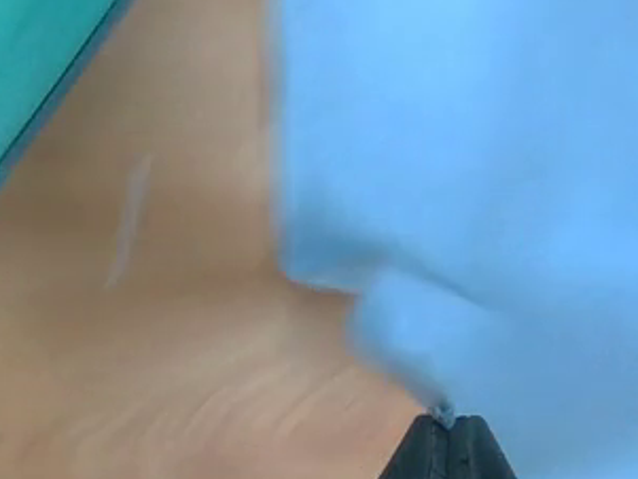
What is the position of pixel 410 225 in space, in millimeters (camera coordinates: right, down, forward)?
(19, -3, 184)

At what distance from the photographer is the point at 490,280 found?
0.630 ft

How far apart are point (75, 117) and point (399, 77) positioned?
0.058m

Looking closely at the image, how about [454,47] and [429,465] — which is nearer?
[429,465]

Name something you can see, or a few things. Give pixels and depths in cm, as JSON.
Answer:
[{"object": "cloth", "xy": [577, 219], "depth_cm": 19.6}]

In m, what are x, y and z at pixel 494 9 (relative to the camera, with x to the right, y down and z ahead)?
(0.034, -0.044, 0.176)

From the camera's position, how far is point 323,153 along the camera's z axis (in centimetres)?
17.4

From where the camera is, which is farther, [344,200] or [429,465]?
[344,200]

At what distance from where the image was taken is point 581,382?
193 millimetres

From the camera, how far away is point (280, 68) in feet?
0.550

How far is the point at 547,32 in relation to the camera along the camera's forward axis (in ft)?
0.594

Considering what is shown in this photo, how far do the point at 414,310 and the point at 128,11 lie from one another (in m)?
0.077

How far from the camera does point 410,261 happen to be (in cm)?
18.6

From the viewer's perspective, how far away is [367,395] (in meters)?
0.193

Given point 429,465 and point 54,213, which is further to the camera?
point 54,213

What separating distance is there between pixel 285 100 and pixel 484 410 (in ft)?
0.240

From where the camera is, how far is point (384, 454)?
19.8 cm

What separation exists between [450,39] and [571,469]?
0.090 metres
